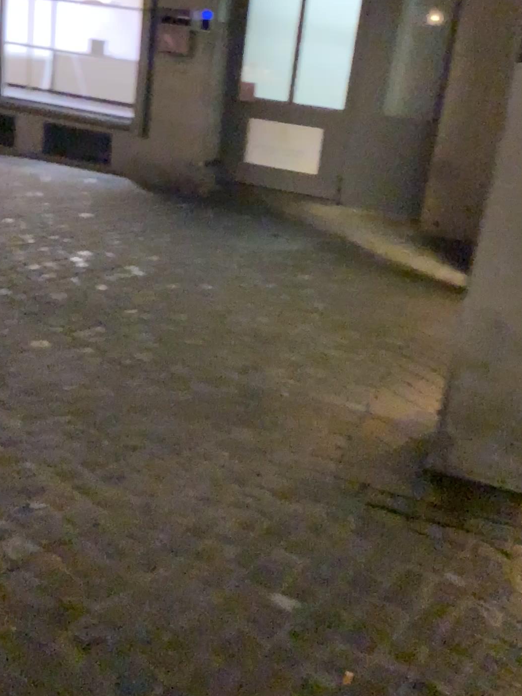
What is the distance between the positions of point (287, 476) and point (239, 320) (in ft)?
5.10

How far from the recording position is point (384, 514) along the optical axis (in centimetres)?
251

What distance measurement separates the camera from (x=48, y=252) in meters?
4.87

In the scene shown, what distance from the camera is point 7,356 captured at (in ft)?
11.2

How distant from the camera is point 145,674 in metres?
1.83

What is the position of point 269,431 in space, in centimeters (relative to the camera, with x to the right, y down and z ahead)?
(3, 30, 295)

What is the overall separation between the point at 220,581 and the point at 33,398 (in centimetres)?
126

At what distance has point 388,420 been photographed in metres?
3.12

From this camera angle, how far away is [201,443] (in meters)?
2.83

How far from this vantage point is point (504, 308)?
100 inches

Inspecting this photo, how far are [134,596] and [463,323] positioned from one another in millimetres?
1319

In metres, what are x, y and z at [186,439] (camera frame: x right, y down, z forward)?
(-0.26, 0.32, 2.85)

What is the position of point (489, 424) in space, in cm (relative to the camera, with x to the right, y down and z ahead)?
(76, 25, 269)

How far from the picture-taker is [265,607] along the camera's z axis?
2.06m

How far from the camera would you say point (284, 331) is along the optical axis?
399cm

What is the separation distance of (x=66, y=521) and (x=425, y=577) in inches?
40.1
